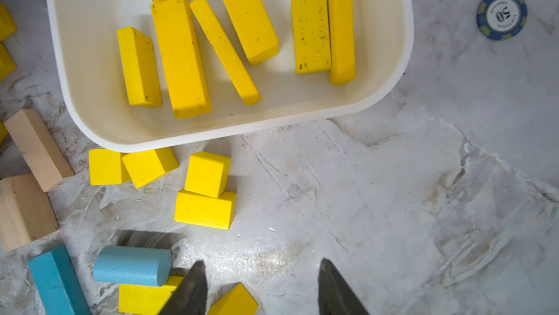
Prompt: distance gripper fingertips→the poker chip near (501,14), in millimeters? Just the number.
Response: 278

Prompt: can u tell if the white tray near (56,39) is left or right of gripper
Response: left

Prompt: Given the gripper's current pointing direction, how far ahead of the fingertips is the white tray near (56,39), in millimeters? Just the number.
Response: 113

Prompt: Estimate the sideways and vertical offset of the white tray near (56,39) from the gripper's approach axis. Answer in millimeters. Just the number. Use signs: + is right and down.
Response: [-147, -73]

